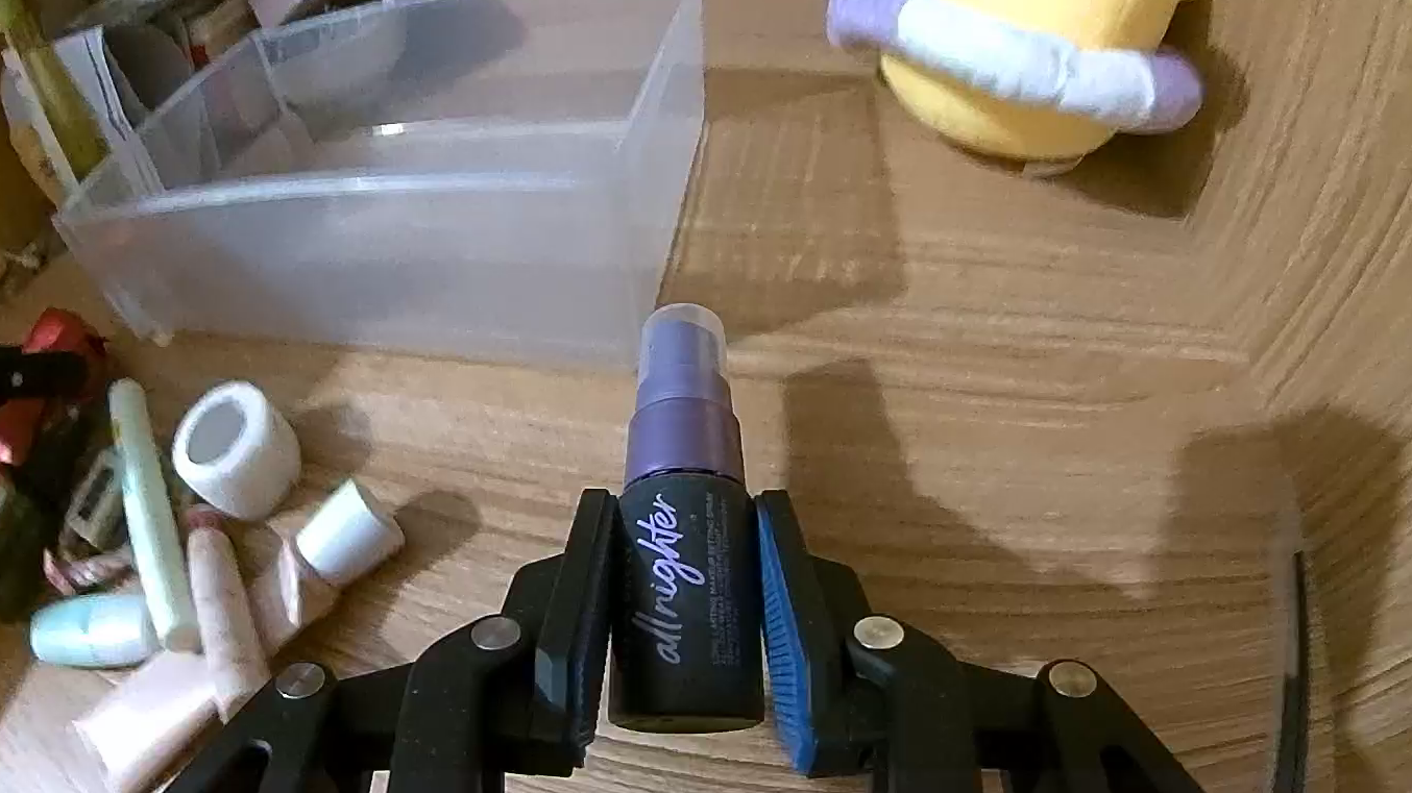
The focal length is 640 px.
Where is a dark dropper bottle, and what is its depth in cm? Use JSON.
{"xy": [686, 618], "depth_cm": 9.1}
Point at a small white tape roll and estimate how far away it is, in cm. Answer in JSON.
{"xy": [234, 444], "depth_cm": 16.4}
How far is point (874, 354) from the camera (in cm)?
18.5
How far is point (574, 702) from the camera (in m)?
0.068
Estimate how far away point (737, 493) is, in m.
0.110
